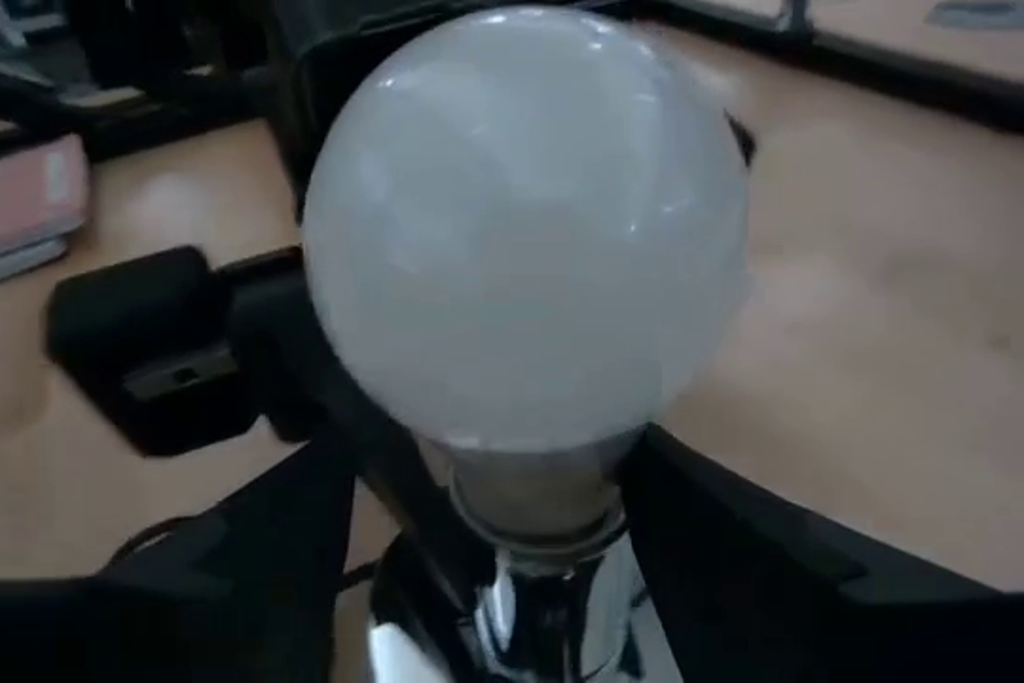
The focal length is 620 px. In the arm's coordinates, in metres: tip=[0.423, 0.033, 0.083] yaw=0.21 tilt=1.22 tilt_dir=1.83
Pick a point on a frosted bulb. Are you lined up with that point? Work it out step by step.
Frosted bulb: pixel (526, 228)
Where the gripper would land if lowered vertically: (484, 449)
Offset right in the image: about 0.007 m
Offset up in the image: about -0.014 m (measured parallel to the ground, though from here the point appears above the landing spot)
Image right, in the arm's axes = (cos(yaw), sin(yaw)) = (cos(0.21), sin(0.21)) = (0.978, 0.208)
Image up, in the arm's axes = (-sin(yaw), cos(yaw)) = (-0.208, 0.978)
Move = offset right * image right + offset up * image up = 0.007 * (0.978, 0.208) + (-0.014) * (-0.208, 0.978) = (0.010, -0.012) m
New position = tip + move = (0.423, 0.033) + (0.010, -0.012) = (0.433, 0.021) m
Distance to move = sqrt(0.010^2 + (-0.012)^2) = 0.016 m
Lined up (within 0.02 m)? 0.016 < 0.02, so yes
